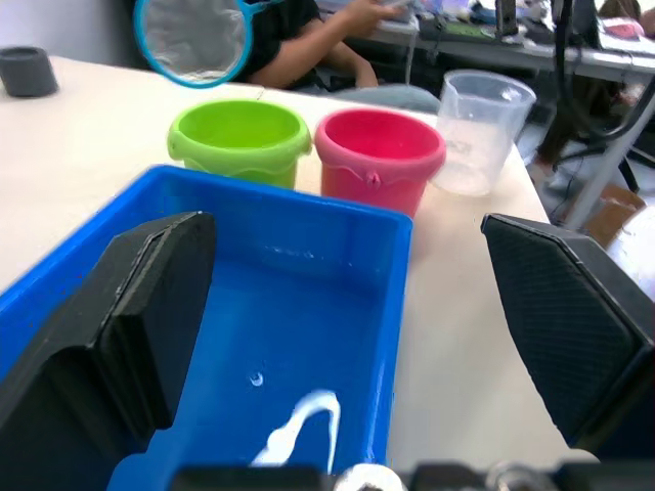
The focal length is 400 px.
Of the point at [118, 221] and the point at [484, 136], which one is farther from the camera?
the point at [484, 136]
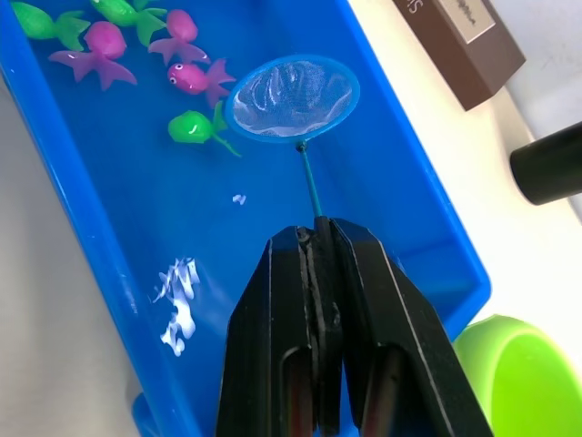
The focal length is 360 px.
Of the point at [96, 238] and the toy fish at pixel [192, 127], which one is farther from the camera?
the toy fish at pixel [192, 127]
